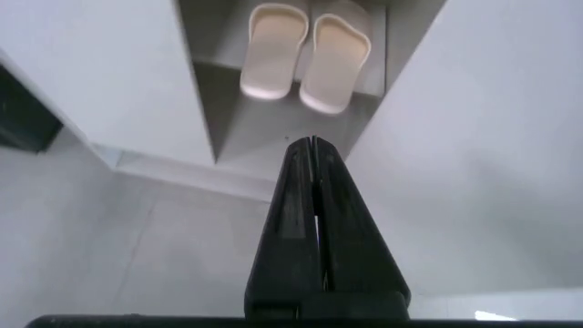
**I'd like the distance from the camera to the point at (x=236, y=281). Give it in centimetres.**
68 cm.

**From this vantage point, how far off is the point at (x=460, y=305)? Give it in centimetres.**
66 cm.

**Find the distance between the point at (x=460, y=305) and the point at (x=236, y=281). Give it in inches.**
20 in.

